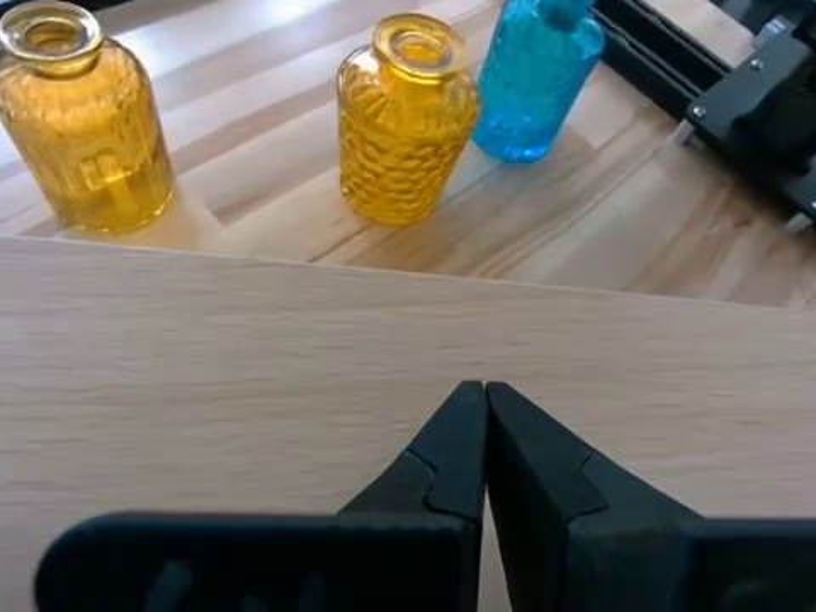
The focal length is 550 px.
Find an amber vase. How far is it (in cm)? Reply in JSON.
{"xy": [67, 79], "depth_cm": 21.4}
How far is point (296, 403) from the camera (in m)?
0.116
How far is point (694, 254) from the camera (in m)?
0.368
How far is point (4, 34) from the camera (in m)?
0.207
